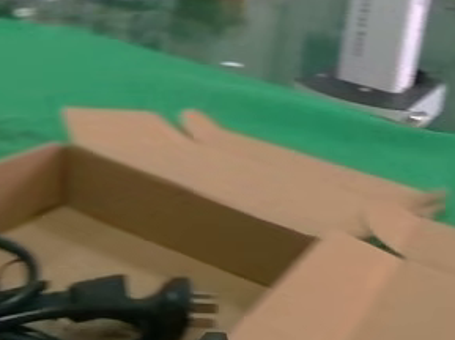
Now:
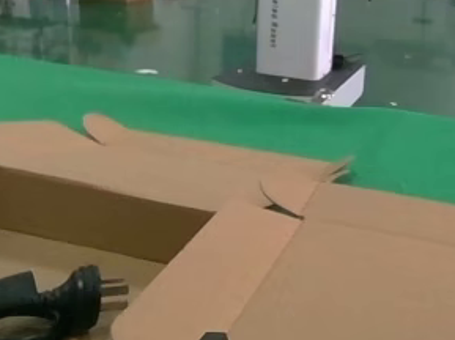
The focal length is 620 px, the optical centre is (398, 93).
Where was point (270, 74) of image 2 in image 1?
[350, 82]
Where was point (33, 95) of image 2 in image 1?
[135, 82]
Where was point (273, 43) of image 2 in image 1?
[358, 51]
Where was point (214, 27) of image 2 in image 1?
[299, 28]
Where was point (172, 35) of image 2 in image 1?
[258, 31]
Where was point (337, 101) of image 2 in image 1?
[413, 117]
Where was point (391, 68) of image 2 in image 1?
out of view
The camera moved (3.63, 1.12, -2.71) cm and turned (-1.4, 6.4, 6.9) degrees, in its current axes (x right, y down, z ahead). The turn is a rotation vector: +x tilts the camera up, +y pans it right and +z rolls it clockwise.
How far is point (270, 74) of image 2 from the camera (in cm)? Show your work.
In image 1: (350, 82)
Lens distortion: small
Without the rotation = (350, 82) rotated by (1.4, -6.4, -6.9) degrees = (278, 77)
Disparity in x = 278 - 270 = 8 px, too small to triangulate
Depth ≈ 263.9 cm
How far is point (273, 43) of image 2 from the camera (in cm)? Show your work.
In image 1: (358, 51)
Lens distortion: small
Without the rotation = (358, 51) rotated by (1.4, -6.4, -6.9) degrees = (282, 44)
Disparity in x = 282 - 273 = 9 px, too small to triangulate
Depth ≈ 259.9 cm
